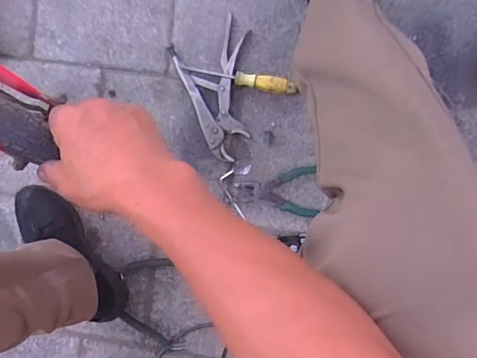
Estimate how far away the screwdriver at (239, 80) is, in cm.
71.3
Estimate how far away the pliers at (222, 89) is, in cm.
72.1
